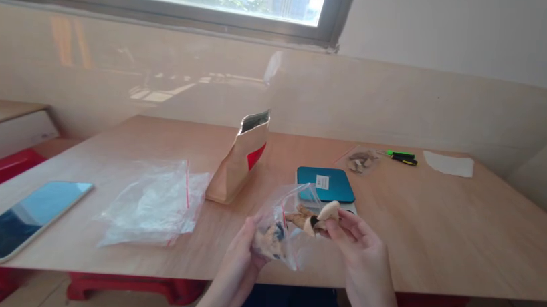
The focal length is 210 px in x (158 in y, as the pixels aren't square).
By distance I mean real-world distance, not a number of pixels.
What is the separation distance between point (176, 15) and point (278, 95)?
40.8cm

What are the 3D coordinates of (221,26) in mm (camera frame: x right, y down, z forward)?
(-142, -450, 517)

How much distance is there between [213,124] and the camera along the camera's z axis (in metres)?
0.80

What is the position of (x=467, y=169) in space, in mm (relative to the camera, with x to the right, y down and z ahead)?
(627, 73, 641)

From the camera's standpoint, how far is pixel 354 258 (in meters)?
0.26

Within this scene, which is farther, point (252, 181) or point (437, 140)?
point (437, 140)

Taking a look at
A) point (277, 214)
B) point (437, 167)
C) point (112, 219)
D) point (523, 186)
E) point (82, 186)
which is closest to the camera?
point (277, 214)

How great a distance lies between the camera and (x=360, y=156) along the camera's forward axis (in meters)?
0.66

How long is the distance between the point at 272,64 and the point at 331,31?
0.84 meters

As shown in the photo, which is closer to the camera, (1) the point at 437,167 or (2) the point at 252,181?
(2) the point at 252,181

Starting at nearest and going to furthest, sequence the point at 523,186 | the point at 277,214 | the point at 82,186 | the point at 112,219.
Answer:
the point at 277,214 < the point at 112,219 < the point at 82,186 < the point at 523,186

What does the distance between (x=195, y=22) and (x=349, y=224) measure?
70.0 centimetres

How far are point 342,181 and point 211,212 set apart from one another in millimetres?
298

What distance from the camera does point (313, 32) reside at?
1.638 ft

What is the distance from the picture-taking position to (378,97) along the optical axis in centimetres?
61.4

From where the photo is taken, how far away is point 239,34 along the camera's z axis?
1.738 feet

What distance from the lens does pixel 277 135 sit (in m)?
0.77

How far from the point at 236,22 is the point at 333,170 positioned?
583 millimetres

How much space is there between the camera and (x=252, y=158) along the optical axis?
1.503ft

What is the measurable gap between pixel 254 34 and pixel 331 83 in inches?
11.64

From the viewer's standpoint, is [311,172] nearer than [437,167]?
Yes

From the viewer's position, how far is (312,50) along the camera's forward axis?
20.75 inches

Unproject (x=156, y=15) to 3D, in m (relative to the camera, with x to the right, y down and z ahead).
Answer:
(-0.307, -0.479, 0.521)
